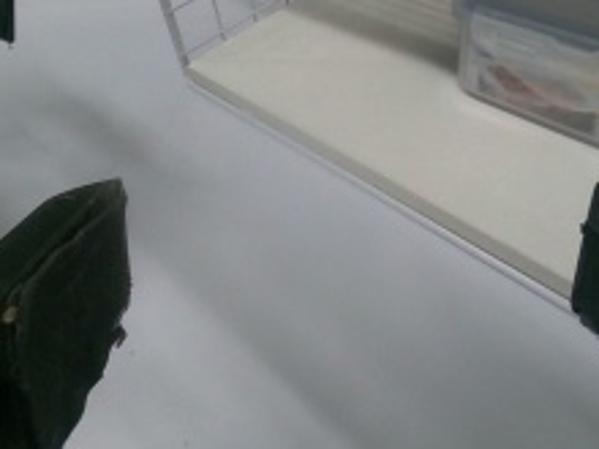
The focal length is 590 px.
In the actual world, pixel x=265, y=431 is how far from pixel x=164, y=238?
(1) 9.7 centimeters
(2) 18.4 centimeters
1
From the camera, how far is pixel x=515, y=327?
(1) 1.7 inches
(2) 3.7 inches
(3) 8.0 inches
3
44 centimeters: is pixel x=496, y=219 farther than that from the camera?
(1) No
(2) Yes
1
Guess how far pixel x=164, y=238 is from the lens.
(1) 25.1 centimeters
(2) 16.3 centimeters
1
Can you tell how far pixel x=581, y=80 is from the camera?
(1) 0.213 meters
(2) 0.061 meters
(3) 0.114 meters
1
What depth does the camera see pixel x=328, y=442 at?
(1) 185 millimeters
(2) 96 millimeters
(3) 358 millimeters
1
